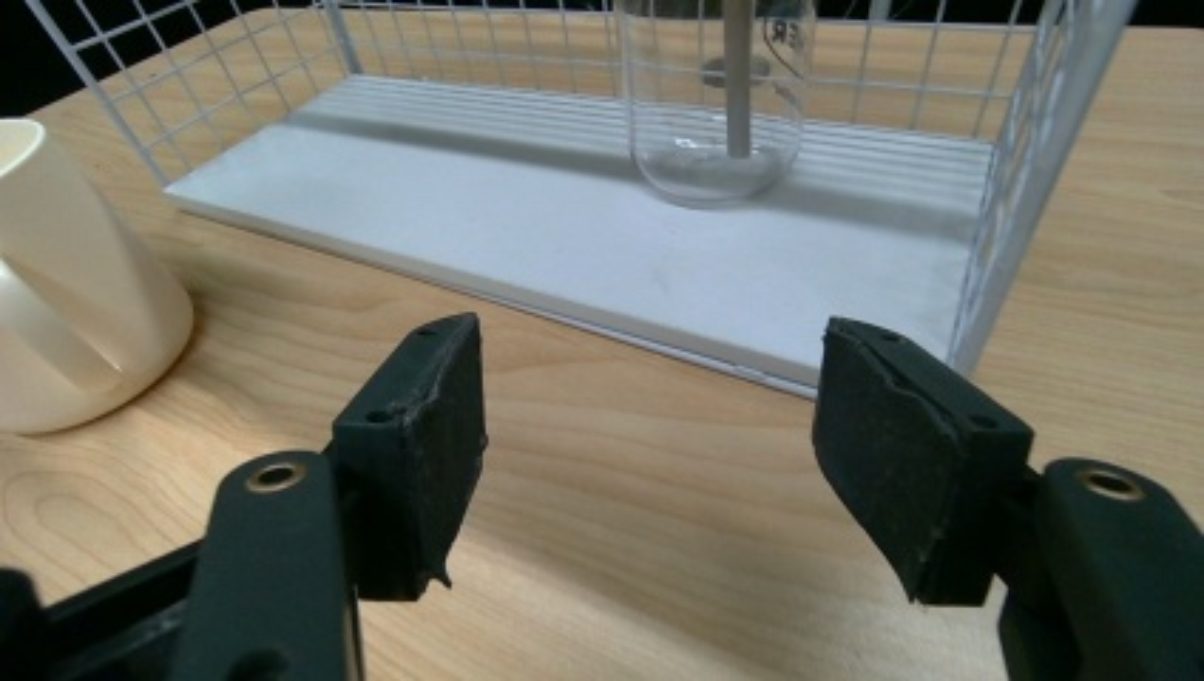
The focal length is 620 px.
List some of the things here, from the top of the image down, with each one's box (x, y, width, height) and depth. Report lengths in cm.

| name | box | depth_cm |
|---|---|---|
| clear glass beaker | [616, 0, 199, 204] | 21.3 |
| white wire rack | [26, 0, 1110, 392] | 31.8 |
| gray stirring rod | [721, 0, 31, 159] | 20.3 |
| cream mug | [0, 119, 193, 315] | 21.9 |

